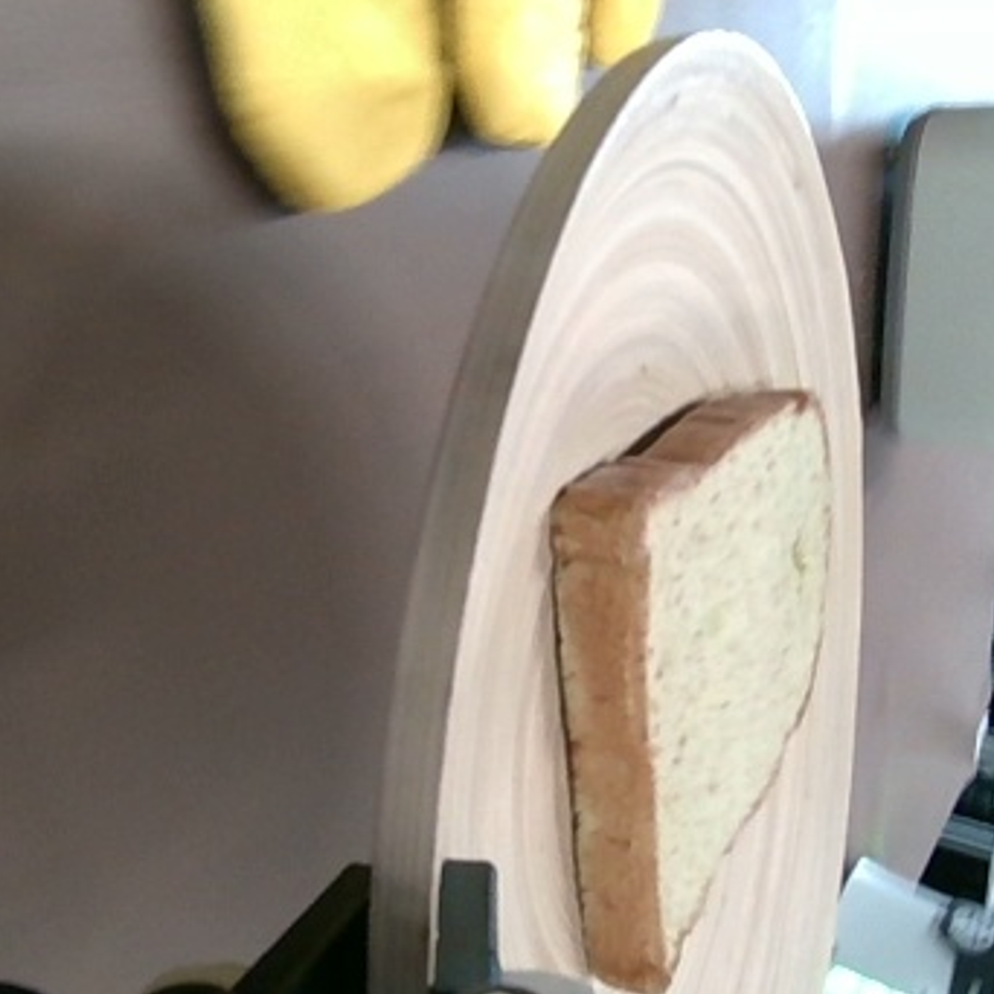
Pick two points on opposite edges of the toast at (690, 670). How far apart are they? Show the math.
Physical size ≈ 12.0 cm
Edge pixels: (690, 408), (690, 934)
Size in the image = 934 - 408 = 526 px
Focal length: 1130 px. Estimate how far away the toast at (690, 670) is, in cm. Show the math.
Distance = focal length × physical size / size in the image = 1130 × 12.0 / 526 = 25.8 cm
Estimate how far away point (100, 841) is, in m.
0.302
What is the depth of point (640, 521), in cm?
21.1
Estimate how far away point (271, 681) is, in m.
0.352
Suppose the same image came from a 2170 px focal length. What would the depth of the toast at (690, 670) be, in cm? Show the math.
Distance = focal length × physical size / size in the image = 2170 × 12.0 / 526 = 49.5 cm
